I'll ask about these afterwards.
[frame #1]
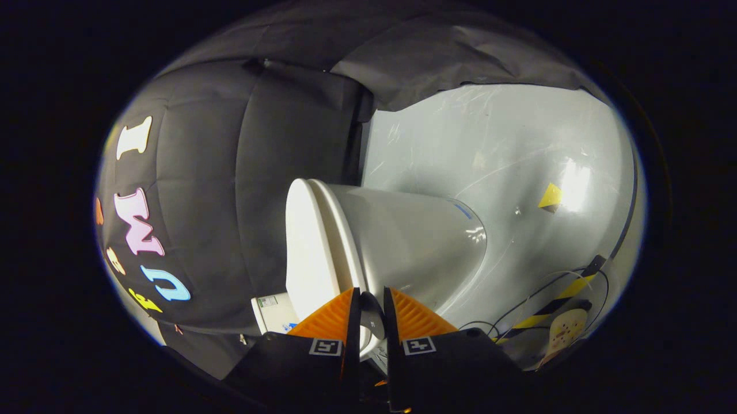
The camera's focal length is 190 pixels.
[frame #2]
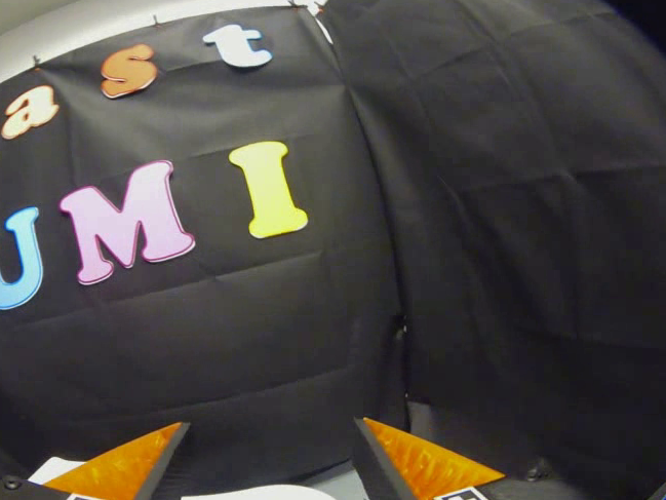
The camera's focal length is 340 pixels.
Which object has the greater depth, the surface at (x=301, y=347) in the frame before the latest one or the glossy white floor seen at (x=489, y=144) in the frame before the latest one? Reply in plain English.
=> Out of the surface at (x=301, y=347) in the frame before the latest one and the glossy white floor seen at (x=489, y=144) in the frame before the latest one, the one further from the camera is the glossy white floor seen at (x=489, y=144) in the frame before the latest one.
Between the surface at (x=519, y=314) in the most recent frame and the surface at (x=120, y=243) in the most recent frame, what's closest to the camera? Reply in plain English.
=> Measured from the camera, the closer of the surface at (x=519, y=314) in the most recent frame and the surface at (x=120, y=243) in the most recent frame is the surface at (x=519, y=314) in the most recent frame.
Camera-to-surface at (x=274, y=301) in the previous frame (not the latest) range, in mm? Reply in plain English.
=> The surface at (x=274, y=301) in the previous frame (not the latest) is at a depth of 478mm.
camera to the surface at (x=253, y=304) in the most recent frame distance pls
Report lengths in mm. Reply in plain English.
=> The depth of the surface at (x=253, y=304) in the most recent frame is 866mm.
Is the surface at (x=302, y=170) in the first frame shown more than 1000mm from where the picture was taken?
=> Nope
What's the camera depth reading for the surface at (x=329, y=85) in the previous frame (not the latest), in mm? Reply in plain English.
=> From the lens, the surface at (x=329, y=85) in the previous frame (not the latest) is about 551mm away.
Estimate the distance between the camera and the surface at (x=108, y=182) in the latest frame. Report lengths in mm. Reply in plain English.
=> By my estimate, the surface at (x=108, y=182) in the latest frame is 803mm from the camera.
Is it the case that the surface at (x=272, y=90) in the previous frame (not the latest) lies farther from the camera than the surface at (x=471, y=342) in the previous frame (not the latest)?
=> Yep
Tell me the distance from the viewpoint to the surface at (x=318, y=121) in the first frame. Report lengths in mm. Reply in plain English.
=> From where the picture was taken, the surface at (x=318, y=121) in the first frame is about 613mm away.
